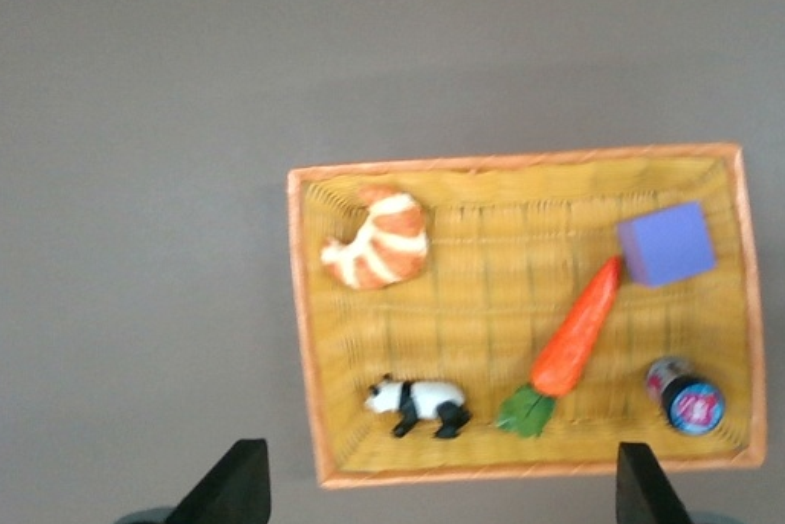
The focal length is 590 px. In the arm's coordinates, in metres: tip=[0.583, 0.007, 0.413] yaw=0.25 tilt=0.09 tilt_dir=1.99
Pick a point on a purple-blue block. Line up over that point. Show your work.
Purple-blue block: pixel (666, 243)
Going straight down, the gripper lands at: (477, 320)
Offset right in the picture ≈ 0.165 m
Offset up in the picture ≈ 0.070 m
Picture right, in the arm's axes = (cos(yaw), sin(yaw)) = (cos(0.25), sin(0.25)) = (0.969, 0.247)
Picture up, in the arm's axes = (-sin(yaw), cos(yaw)) = (-0.247, 0.969)
Move = offset right × picture right + offset up × picture up = 0.165 × (0.969, 0.247) + 0.070 × (-0.247, 0.969) = (0.143, 0.109) m
Goal = tip + move = (0.583, 0.007) + (0.143, 0.109) = (0.726, 0.116) m
Distance to move = √(0.143² + 0.109²) = 0.180 m
Lined up already (within 0.02 m)? 0.180 ≥ 0.02, so no
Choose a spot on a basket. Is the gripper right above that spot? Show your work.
Basket: pixel (521, 225)
Going straight down, the gripper lands at: (477, 320)
Offset right in the picture ≈ 0.044 m
Offset up in the picture ≈ 0.092 m
Picture right, in the arm's axes = (cos(yaw), sin(yaw)) = (cos(0.25), sin(0.25)) = (0.969, 0.247)
Picture up, in the arm's axes = (-sin(yaw), cos(yaw)) = (-0.247, 0.969)
Move = offset right × picture right + offset up × picture up = 0.044 × (0.969, 0.247) + 0.092 × (-0.247, 0.969) = (0.020, 0.100) m
Goal = tip + move = (0.583, 0.007) + (0.020, 0.100) = (0.603, 0.107) m
Distance to move = √(0.020² + 0.100²) = 0.102 m
Lined up (within 0.02 m)? 0.102 ≥ 0.02, so no
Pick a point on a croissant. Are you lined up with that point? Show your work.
Croissant: pixel (388, 251)
Going straight down, the gripper lands at: (477, 320)
Offset right in the picture ≈ -0.077 m
Offset up in the picture ≈ 0.068 m
Picture right, in the arm's axes = (cos(yaw), sin(yaw)) = (cos(0.25), sin(0.25)) = (0.969, 0.247)
Picture up, in the arm's axes = (-sin(yaw), cos(yaw)) = (-0.247, 0.969)
Move = offset right × picture right + offset up × picture up = -0.077 × (0.969, 0.247) + 0.068 × (-0.247, 0.969) = (-0.091, 0.047) m
Goal = tip + move = (0.583, 0.007) + (-0.091, 0.047) = (0.492, 0.054) m
Distance to move = √((-0.091)² + 0.047²) = 0.102 m
Lined up (within 0.02 m)? 0.102 ≥ 0.02, so no
